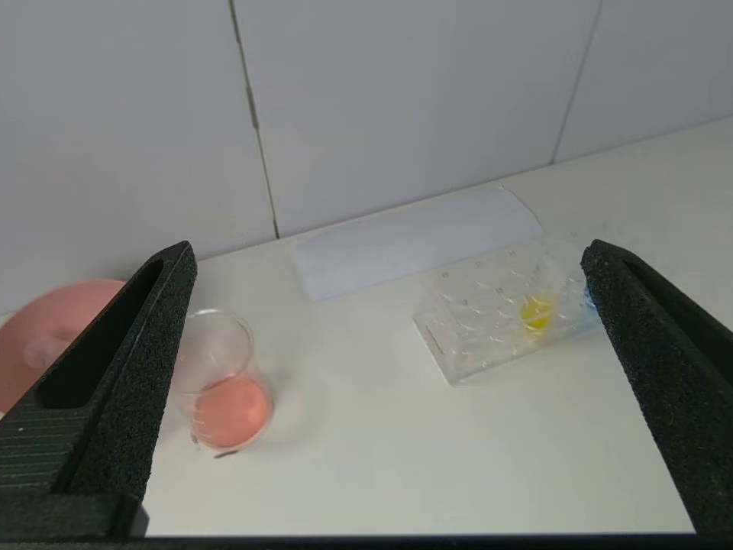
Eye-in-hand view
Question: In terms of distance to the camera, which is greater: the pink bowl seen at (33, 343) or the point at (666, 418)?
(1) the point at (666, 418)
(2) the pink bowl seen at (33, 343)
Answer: 2

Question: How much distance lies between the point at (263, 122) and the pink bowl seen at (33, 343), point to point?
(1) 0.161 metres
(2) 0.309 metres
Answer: 2

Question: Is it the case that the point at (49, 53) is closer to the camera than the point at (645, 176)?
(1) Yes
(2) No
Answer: 1

